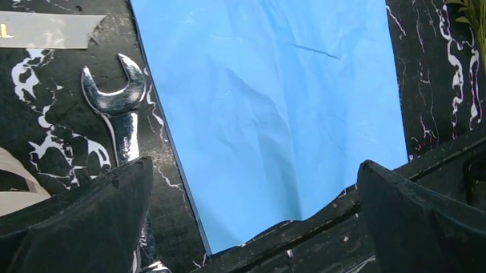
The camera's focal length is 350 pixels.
**Question:** how far do the fingers have to go forward to get to the metal wrench near 122,112
Reply in plain English. (Use "N/A" if it's out of view.)
**Answer:** Close to 10.3 centimeters.

